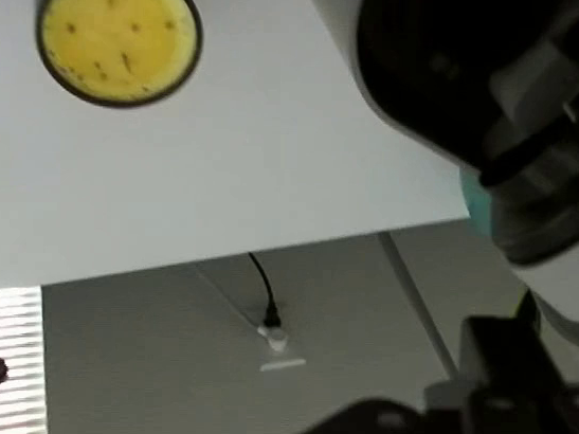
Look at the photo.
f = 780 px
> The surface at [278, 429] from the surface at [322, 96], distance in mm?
About 616 millimetres apart.
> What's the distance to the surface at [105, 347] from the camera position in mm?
Maybe 1200 millimetres.
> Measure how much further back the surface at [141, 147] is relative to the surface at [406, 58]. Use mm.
343 millimetres, approximately.
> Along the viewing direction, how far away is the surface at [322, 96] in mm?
About 646 millimetres from the camera.
